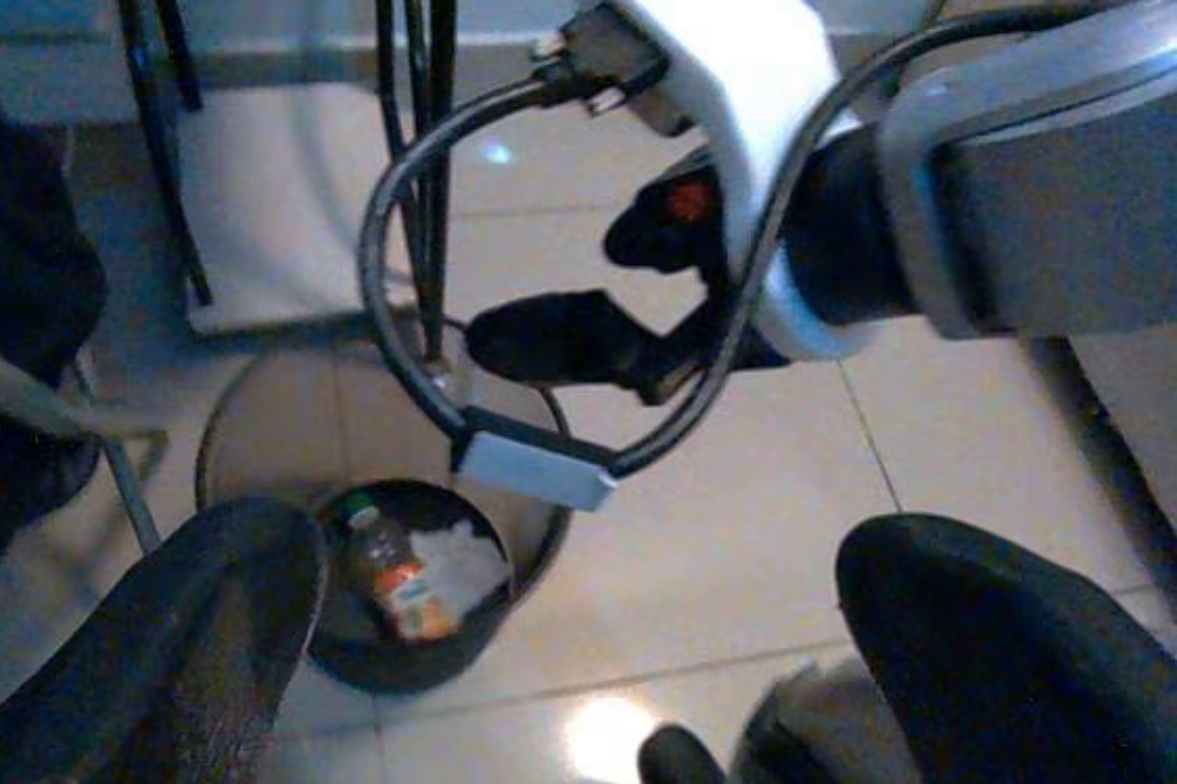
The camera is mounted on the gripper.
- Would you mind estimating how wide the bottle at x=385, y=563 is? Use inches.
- ~2.1 inches
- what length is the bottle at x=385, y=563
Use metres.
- ~0.140 metres
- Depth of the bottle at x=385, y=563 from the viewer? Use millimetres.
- ~714 millimetres
